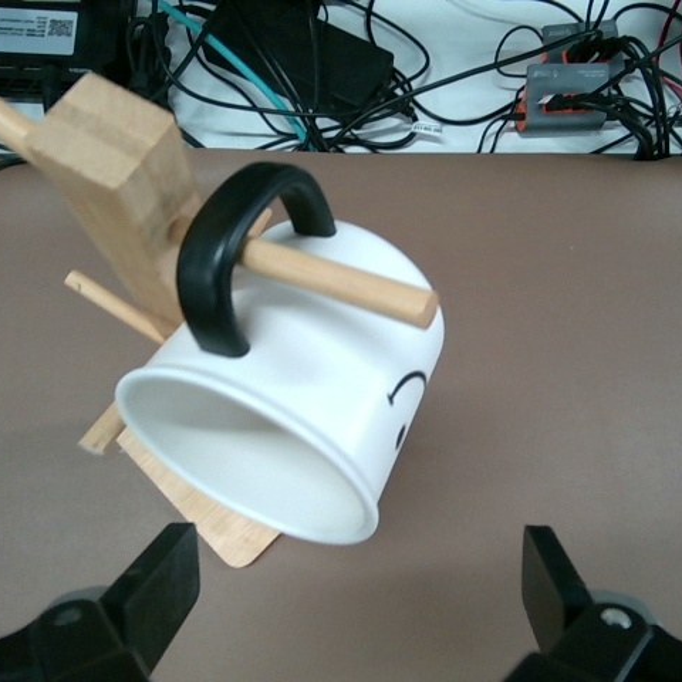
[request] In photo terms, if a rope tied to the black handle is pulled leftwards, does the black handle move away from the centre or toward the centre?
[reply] away from the centre
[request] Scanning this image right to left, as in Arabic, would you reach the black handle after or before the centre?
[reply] after
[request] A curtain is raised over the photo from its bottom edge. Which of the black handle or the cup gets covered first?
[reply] the cup
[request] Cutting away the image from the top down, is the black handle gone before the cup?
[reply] yes
